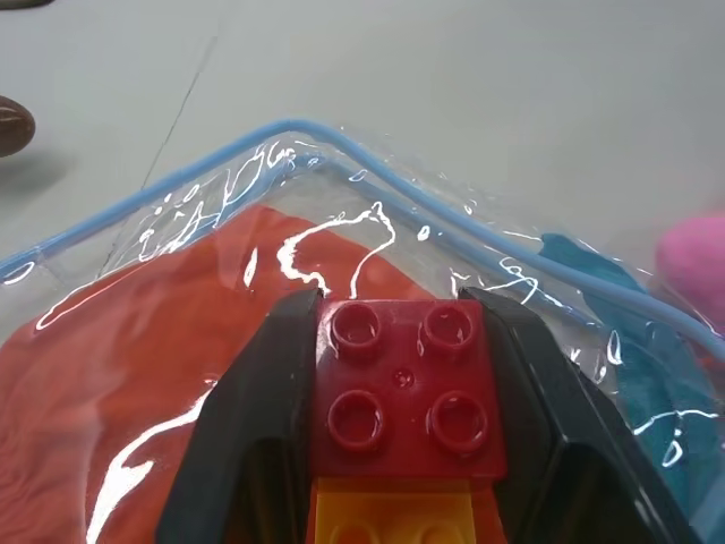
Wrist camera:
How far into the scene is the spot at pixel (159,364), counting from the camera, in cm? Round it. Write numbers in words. sixteen centimetres
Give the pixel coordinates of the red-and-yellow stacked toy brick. (407,391)
